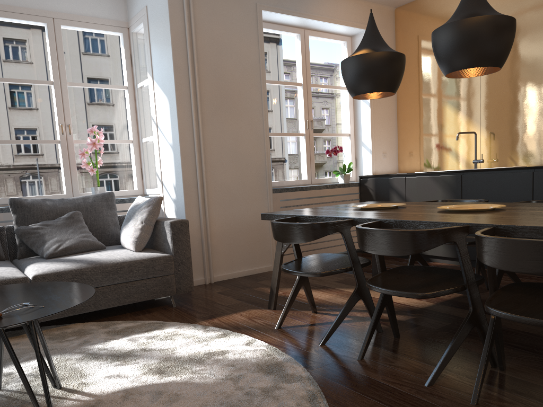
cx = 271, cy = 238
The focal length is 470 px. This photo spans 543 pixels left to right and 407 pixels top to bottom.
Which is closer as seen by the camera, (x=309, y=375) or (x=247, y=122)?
(x=309, y=375)

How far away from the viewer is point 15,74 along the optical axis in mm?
50000

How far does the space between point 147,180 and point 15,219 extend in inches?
539

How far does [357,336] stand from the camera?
2.65 meters

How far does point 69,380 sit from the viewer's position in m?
2.25

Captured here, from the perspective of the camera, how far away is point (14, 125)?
50.5 metres

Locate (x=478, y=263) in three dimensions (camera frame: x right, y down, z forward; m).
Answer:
(1.42, 0.17, 3.22)

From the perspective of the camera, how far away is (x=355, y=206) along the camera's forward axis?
3.21m

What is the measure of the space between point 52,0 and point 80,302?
3608 millimetres

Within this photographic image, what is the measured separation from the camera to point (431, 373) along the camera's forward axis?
2.01 metres

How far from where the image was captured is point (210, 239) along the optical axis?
4238 mm

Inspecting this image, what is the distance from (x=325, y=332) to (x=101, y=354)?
127 cm

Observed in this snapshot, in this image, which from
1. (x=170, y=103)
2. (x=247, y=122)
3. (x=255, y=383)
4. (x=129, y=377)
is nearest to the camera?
(x=255, y=383)

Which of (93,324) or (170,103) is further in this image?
(170,103)

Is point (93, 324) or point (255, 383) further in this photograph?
point (93, 324)

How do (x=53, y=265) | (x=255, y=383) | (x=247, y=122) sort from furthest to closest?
(x=247, y=122) > (x=53, y=265) > (x=255, y=383)

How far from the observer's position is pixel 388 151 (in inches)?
219

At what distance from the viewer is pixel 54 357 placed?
257 cm

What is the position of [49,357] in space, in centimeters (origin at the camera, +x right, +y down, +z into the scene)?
(-99, 53, 208)

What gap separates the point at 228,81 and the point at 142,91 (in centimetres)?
2546

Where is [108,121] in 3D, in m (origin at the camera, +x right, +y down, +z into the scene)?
(-17.64, -12.78, 50.91)

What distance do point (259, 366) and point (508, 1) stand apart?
423 cm

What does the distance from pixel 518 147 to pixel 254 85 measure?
8.51 ft
